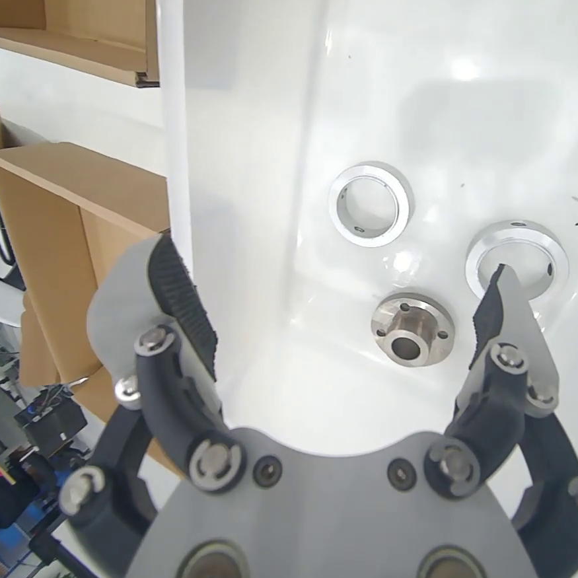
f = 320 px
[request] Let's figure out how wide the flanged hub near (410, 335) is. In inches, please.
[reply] about 2.2in
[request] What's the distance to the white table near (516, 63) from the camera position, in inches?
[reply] about 5.5in
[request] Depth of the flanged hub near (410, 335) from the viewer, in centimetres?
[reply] about 19.2cm
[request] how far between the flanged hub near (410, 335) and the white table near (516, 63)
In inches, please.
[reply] about 6.0in
